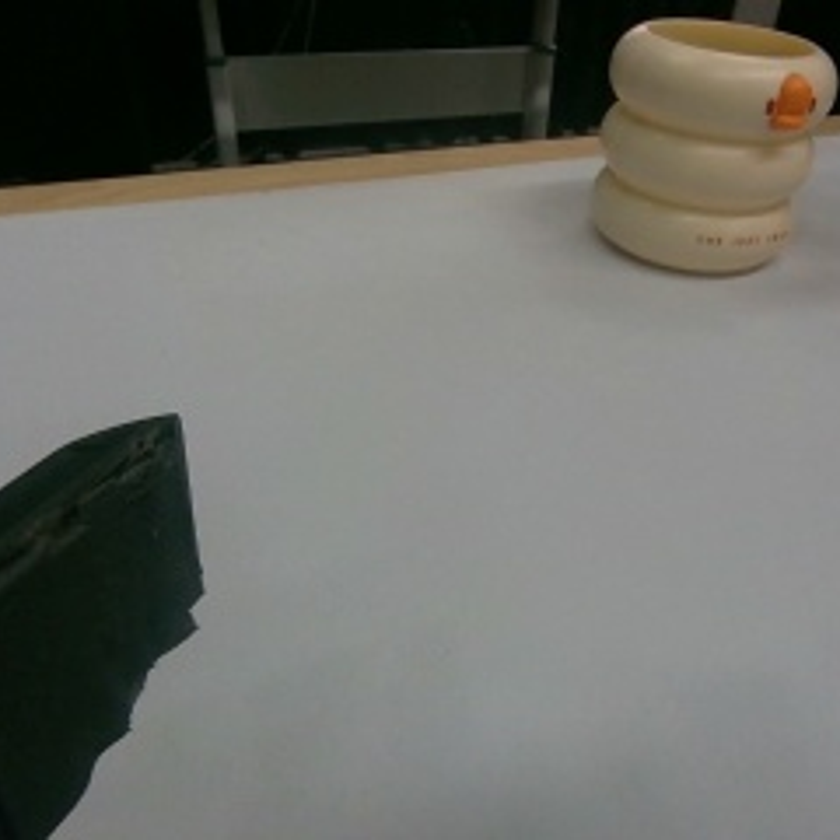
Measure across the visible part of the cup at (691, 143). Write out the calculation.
Actual size ≈ 9.5 cm
Edge pixels: (604, 132), (809, 160)
Apparent size = √((809 − 604)² + (160 − 132)²) = 207 px
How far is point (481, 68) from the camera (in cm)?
174.9
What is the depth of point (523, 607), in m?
0.204
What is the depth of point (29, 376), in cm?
26.8
